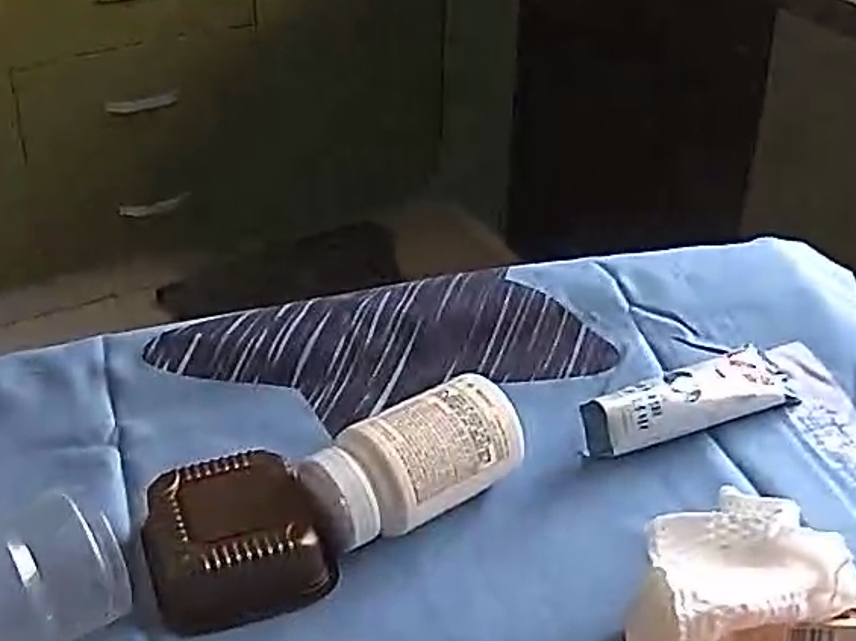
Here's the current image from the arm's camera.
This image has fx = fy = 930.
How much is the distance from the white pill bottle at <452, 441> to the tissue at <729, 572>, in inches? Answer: 4.8 in
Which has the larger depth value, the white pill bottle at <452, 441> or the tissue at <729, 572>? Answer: the white pill bottle
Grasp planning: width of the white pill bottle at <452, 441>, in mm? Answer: 44 mm
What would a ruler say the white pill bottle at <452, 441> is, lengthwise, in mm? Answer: 88 mm
